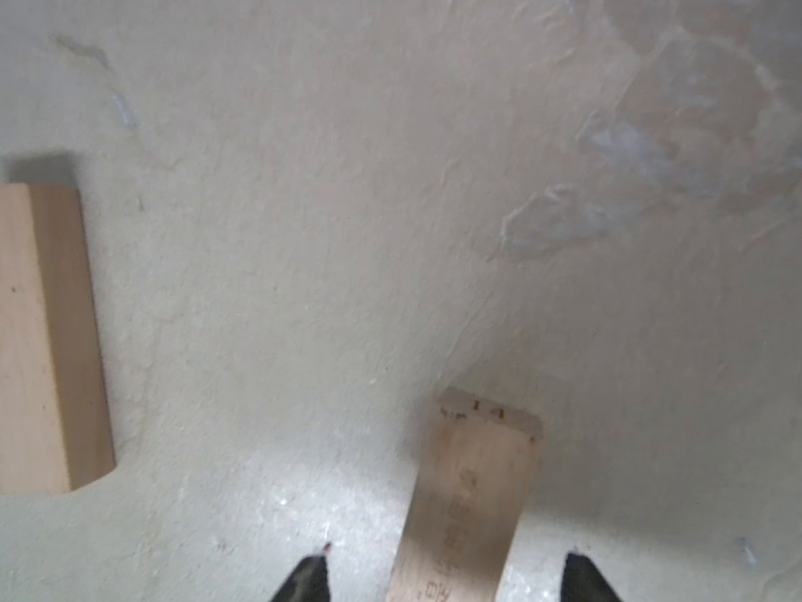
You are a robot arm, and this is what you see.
**The plain bar at (29, 339) stays still: does the gripper need to go right to line up with it? Answer yes or no.**
no

**Relative to the pale engraved bar at (450, 561), which way is the plain bar at (29, 339) in the photo: right or left?**
left

**In the image, to move the pale engraved bar at (450, 561) to the plain bar at (29, 339), is the direction down or up?**
up

